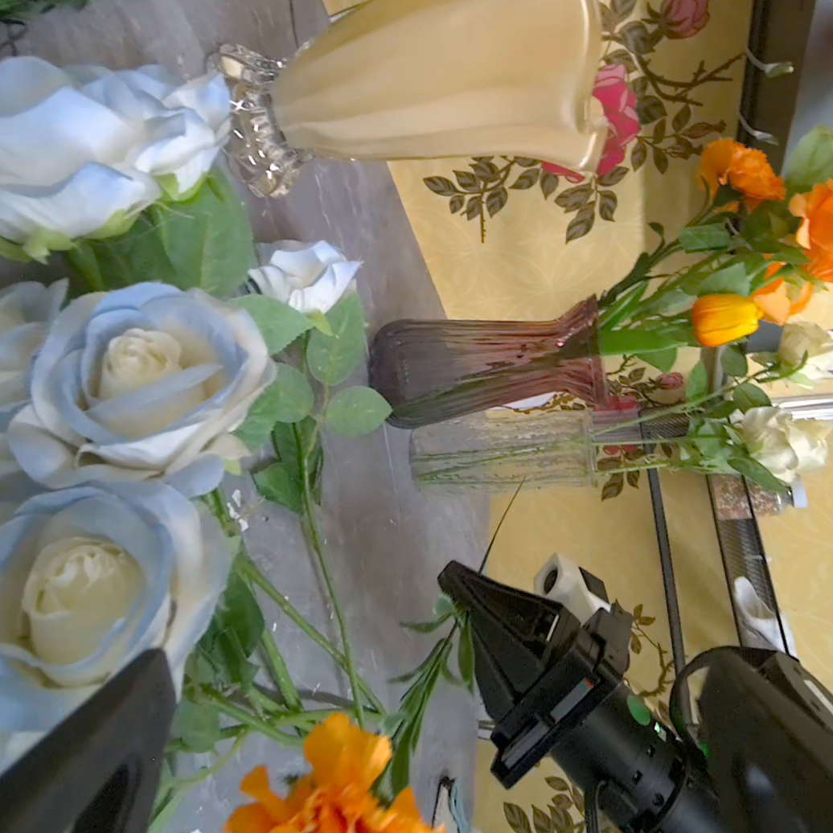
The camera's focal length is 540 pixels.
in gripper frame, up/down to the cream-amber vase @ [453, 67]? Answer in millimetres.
Up 96 mm.
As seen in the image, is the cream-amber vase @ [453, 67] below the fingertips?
No.
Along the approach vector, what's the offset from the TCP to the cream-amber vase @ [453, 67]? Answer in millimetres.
263 mm.
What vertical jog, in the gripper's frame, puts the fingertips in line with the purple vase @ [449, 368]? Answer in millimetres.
Down 134 mm.
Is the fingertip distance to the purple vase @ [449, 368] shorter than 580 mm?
Yes.
